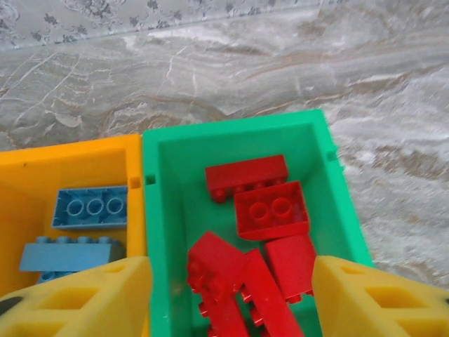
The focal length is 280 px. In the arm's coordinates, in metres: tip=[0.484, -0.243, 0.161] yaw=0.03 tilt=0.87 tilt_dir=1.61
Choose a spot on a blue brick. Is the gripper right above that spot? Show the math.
Blue brick: pixel (81, 208)
Going straight down, the gripper lands at: (233, 281)
Gap right in the image ≈ -0.123 m
Gap up in the image ≈ 0.054 m
Image right, in the arm's axes = (cos(yaw), sin(yaw)) = (cos(0.03), sin(0.03)) = (1.000, 0.030)
Image up, in the arm's axes = (-sin(yaw), cos(yaw)) = (-0.030, 1.000)
Move = gap right * image right + gap up * image up = -0.123 * (1.000, 0.030) + 0.054 * (-0.030, 1.000) = (-0.125, 0.050) m
Goal = tip + move = (0.484, -0.243) + (-0.125, 0.050) = (0.359, -0.193) m
Distance to move = sqrt((-0.125)^2 + 0.050^2) = 0.135 m
Lined up (within 0.02 m)? 0.135 >= 0.02, so no
